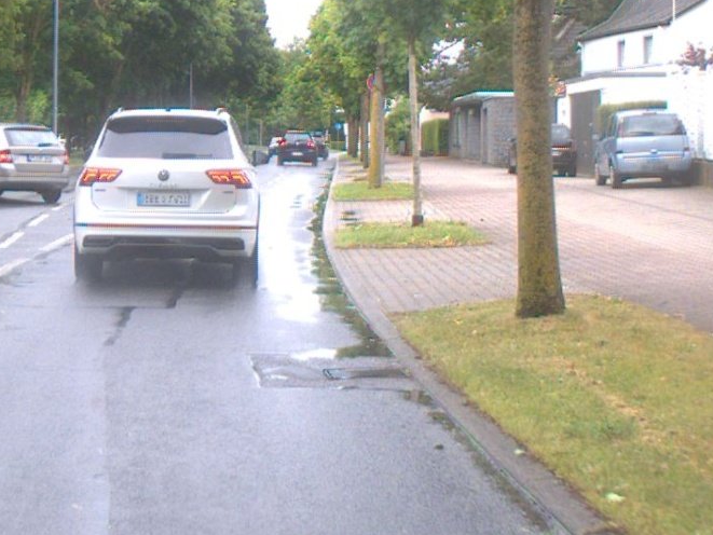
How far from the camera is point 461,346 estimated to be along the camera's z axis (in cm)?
1161

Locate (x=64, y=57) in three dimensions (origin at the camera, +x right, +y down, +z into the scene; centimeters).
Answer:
(-1239, -848, 7311)

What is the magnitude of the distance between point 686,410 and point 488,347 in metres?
2.59

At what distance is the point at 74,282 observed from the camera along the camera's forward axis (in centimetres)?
1592

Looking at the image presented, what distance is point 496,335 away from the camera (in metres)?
11.9

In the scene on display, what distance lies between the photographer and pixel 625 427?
343 inches

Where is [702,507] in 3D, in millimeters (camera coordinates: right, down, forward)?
(1315, 872, 7079)

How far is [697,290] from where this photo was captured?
14517mm

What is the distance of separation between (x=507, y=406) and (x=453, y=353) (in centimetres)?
194

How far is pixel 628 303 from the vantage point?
1312cm

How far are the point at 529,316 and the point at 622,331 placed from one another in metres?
0.74

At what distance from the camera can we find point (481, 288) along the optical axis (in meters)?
15.8

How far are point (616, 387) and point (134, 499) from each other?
11.6ft

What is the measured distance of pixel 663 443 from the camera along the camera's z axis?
27.1 feet

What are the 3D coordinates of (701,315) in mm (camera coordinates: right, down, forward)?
(2409, 306, 12869)

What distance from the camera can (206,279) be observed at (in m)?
16.9

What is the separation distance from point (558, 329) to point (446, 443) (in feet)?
11.7

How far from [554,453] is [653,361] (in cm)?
250
